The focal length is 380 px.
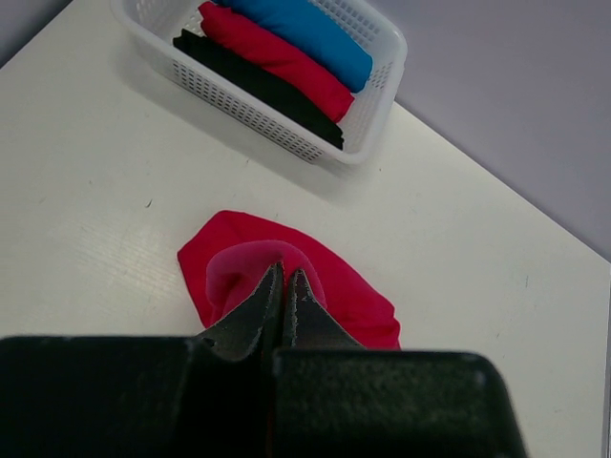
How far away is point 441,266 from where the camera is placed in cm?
62.8

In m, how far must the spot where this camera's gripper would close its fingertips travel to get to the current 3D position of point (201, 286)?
0.332

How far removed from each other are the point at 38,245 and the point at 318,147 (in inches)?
13.34

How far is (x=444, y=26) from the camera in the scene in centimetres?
52.8

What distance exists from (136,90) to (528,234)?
2.421 ft

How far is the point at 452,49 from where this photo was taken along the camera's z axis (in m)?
0.553

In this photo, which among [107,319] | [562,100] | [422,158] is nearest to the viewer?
[107,319]

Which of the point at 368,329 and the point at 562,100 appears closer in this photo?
the point at 368,329

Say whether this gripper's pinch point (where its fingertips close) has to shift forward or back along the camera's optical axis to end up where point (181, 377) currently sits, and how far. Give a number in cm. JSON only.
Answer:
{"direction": "back", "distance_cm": 11.5}

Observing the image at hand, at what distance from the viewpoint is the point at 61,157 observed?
43.8 centimetres

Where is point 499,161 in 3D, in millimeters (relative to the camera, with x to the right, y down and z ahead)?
(372, -133, 705)

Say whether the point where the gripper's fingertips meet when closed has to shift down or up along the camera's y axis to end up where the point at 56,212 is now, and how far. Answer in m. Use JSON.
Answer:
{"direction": "up", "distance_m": 0.040}

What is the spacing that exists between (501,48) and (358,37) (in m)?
0.207

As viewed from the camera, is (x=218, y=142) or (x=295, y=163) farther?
(x=295, y=163)

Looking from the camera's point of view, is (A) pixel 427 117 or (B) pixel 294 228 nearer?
(B) pixel 294 228

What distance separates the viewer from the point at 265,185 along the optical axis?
21.04 inches

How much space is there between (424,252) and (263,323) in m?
0.571

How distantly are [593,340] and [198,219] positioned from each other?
2.614ft

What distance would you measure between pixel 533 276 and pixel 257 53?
637mm

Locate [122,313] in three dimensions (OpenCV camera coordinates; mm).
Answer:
(-208, 94, 425)

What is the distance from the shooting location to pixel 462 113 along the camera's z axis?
64.4 centimetres

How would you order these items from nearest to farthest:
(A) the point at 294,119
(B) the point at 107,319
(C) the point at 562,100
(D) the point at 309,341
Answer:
(D) the point at 309,341
(B) the point at 107,319
(A) the point at 294,119
(C) the point at 562,100

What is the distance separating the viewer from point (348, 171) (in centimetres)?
59.8

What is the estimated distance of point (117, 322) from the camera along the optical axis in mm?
420

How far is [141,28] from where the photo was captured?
404 mm

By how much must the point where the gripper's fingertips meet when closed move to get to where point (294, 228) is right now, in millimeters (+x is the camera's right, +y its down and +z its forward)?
(-8, -22, 387)

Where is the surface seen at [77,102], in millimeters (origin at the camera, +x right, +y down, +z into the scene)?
(-282, -161, 460)
